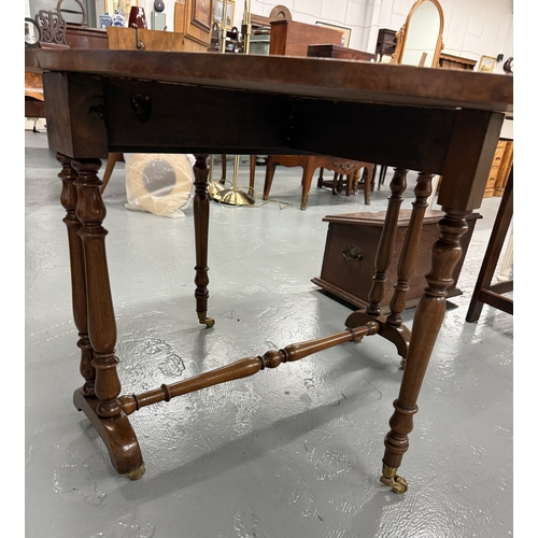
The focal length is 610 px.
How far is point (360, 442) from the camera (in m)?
1.364
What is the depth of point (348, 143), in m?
1.323
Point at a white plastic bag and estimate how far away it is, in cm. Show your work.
Location: (159, 182)
Endpoints: (125, 175), (193, 189)
Apparent size = √((193 − 125)² + (189 − 175)²) = 69 px
Real size ≈ 35.0 cm
Depth = focal length × real size ÷ apparent size = 610 × 35.0 ÷ 69 = 309.4 cm
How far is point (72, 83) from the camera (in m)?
1.022
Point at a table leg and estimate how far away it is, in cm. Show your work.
Location: (99, 321)
Endpoints: (80, 159), (121, 473)
Apparent size = √((121 − 80)² + (473 − 159)²) = 317 px
Real size ≈ 62.0 cm
Depth = focal length × real size ÷ apparent size = 610 × 62.0 ÷ 317 = 119.3 cm
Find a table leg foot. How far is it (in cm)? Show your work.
Location: (114, 437)
Endpoints: (78, 388), (142, 473)
Apparent size = √((142 − 78)² + (473 − 388)²) = 106 px
Real size ≈ 21.3 cm
Depth = focal length × real size ÷ apparent size = 610 × 21.3 ÷ 106 = 122.6 cm
